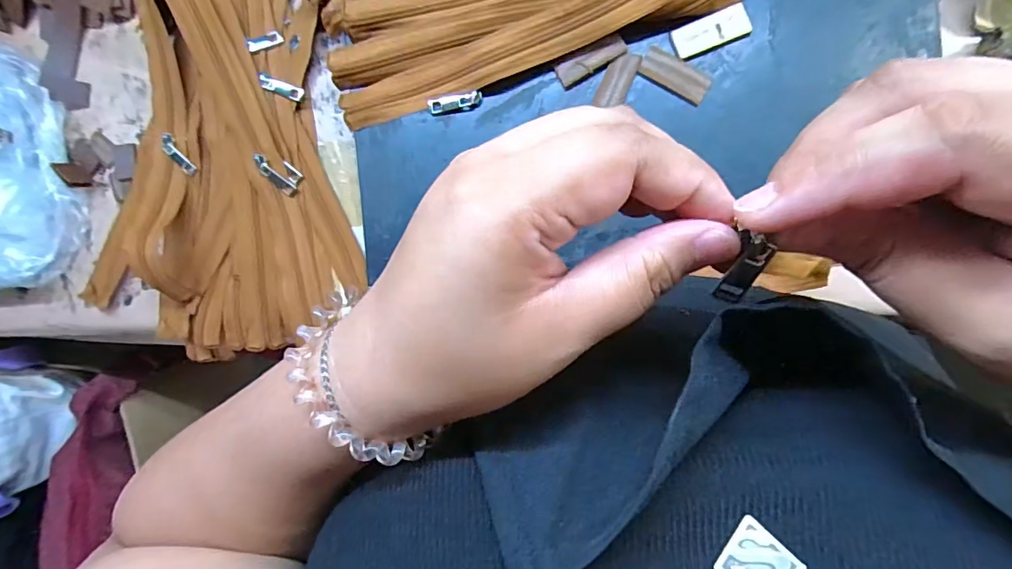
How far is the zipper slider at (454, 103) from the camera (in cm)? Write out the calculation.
Edge pixels: (427, 107), (482, 98)
Physical size ≈ 4.1 cm
Apparent size = √((482 - 427)² + (107 - 98)²) = 56 px
Focal length ≈ 490 px
Distance = focal length · physical size / apparent size = 490 · 4.1 / 56 = 35.9 cm
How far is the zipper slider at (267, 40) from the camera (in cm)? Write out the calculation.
Edge pixels: (246, 48), (283, 37)
Physical size ≈ 3.1 cm
Apparent size = √((283 - 246)² + (48 - 37)²) = 39 px
Distance = focal length · physical size / apparent size = 490 · 3.1 / 39 = 38.9 cm
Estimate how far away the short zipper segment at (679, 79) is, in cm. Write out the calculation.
Edge pixels: (642, 56), (706, 93)
Physical size ≈ 5.2 cm
Apparent size = √((706 - 642)² + (93 - 56)²) = 74 px
Distance = focal length · physical size / apparent size = 490 · 5.2 / 74 = 34.4 cm
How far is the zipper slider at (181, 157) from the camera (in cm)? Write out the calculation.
Edge pixels: (161, 135), (193, 175)
Physical size ≈ 4.3 cm
Apparent size = √((193 - 161)² + (175 - 135)²) = 51 px
Distance = focal length · physical size / apparent size = 490 · 4.3 / 51 = 41.3 cm
